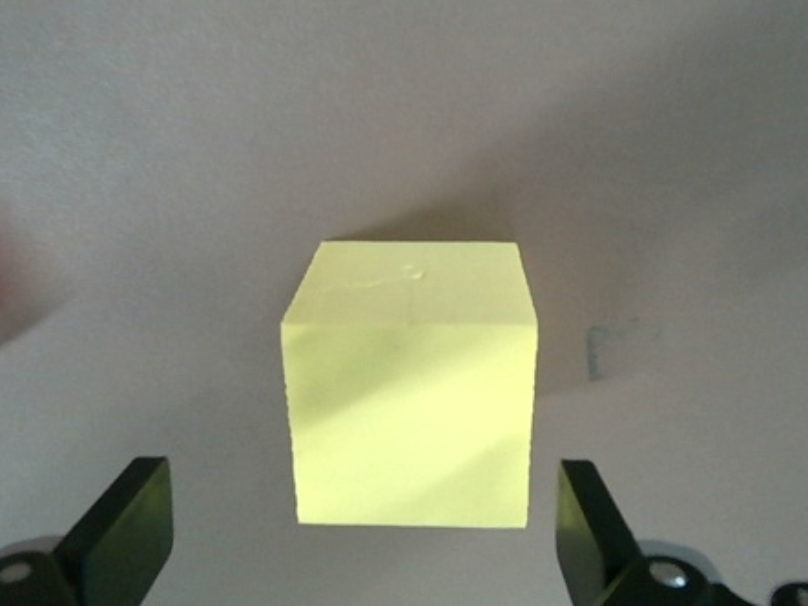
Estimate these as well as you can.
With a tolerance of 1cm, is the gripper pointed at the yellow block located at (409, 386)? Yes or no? no
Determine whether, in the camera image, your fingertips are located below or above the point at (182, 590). above
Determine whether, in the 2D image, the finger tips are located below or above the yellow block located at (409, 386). below
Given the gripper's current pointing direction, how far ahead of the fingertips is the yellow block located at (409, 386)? 13mm
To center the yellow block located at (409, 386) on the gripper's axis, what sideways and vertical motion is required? 11mm to the right, 24mm up
